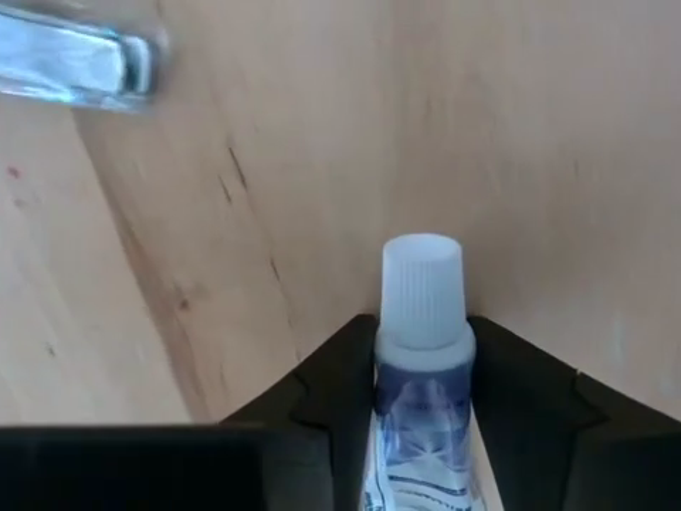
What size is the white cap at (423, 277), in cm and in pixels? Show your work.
Physical span ≈ 2.2 cm
Endpoints: (423, 234), (423, 348)
Span in the image = 348 - 234 = 114 px
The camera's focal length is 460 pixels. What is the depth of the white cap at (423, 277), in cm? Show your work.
Depth = focal length · physical span / span in the image = 460 · 2.2 / 114 = 8.9 cm
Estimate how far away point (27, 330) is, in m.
0.116
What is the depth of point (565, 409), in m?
0.063
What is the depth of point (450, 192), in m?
0.099
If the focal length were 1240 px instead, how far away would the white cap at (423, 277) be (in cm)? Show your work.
Depth = focal length · physical span / span in the image = 1240 · 2.2 / 114 = 23.9 cm
